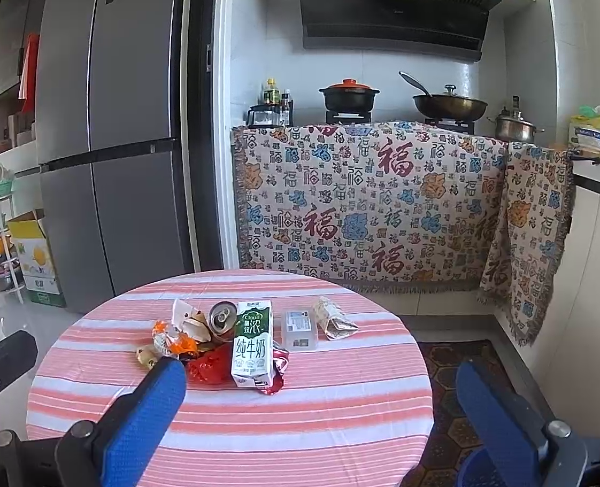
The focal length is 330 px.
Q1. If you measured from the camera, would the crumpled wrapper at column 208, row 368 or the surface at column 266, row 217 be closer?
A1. The crumpled wrapper at column 208, row 368 is closer.

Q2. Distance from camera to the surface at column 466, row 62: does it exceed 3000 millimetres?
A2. No

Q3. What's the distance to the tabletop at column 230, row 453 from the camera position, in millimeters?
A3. It's roughly 318 millimetres from the lens.

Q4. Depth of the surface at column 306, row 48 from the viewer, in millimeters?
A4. I'd say 1483 millimetres.

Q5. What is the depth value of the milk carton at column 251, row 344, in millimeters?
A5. 443 millimetres or so.

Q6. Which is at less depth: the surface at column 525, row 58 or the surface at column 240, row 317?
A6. The surface at column 240, row 317.

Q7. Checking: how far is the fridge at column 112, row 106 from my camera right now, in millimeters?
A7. Roughly 1065 millimetres.

